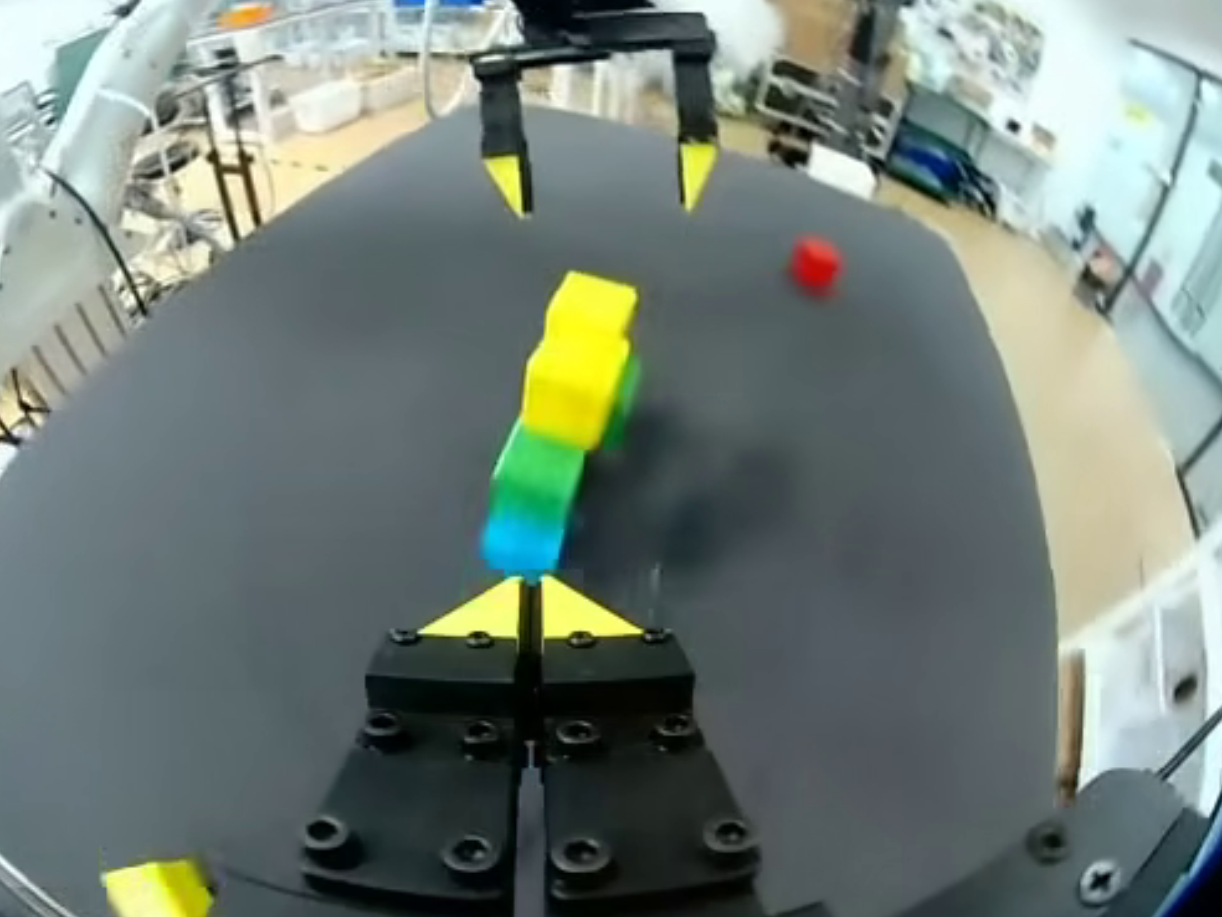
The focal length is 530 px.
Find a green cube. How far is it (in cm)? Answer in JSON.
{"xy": [537, 478], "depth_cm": 18.7}
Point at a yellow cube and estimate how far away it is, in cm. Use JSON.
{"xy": [574, 371], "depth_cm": 18.1}
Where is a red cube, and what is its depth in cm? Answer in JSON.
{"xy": [818, 262], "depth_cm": 37.4}
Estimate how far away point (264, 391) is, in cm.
28.1
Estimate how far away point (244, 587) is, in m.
0.201
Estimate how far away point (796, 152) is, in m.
2.591
